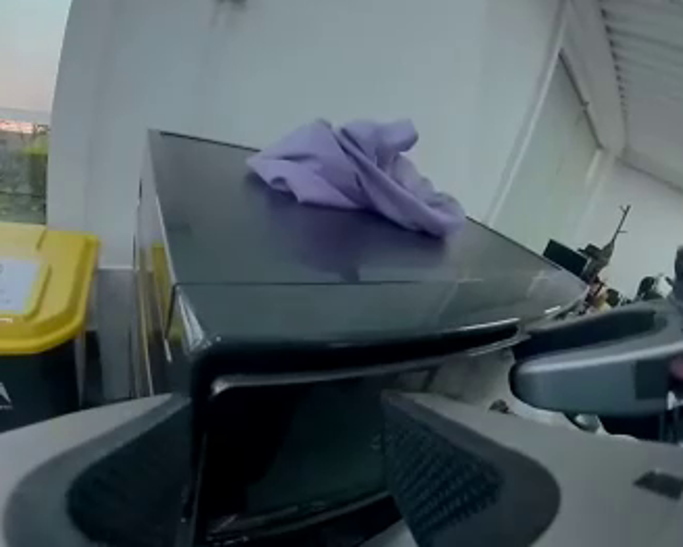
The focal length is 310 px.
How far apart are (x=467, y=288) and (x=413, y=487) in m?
0.117

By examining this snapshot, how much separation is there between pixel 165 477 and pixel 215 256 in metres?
0.079

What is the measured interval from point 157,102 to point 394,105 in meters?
0.835

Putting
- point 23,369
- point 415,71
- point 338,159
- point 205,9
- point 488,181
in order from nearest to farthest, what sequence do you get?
point 338,159, point 23,369, point 205,9, point 415,71, point 488,181

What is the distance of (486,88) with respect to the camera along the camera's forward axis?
1.395 metres

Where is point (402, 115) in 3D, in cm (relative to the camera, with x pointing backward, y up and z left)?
(-113.6, 60.9, -25.4)

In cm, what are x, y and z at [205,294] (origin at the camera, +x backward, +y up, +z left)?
(-10.0, -0.8, 4.6)

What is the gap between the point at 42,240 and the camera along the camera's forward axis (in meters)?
0.475

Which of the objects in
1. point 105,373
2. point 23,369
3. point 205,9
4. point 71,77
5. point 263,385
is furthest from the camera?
point 105,373

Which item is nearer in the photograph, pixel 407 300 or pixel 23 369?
pixel 407 300

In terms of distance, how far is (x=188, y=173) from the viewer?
0.186 metres

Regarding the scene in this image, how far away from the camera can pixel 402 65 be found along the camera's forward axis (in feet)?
3.325

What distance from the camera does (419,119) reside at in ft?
3.954

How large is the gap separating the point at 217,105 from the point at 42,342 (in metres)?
0.683

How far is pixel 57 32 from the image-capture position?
49.4cm

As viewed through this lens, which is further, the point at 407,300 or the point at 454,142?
the point at 454,142

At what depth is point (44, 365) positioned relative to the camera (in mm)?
359

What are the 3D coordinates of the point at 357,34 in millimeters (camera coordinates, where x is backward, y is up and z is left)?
(-839, 755, -74)

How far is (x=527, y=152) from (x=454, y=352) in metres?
2.926

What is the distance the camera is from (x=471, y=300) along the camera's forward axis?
0.163m

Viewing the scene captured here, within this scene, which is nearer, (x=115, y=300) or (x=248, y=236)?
(x=248, y=236)

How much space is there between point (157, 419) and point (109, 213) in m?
0.824

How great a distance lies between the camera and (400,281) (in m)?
0.163
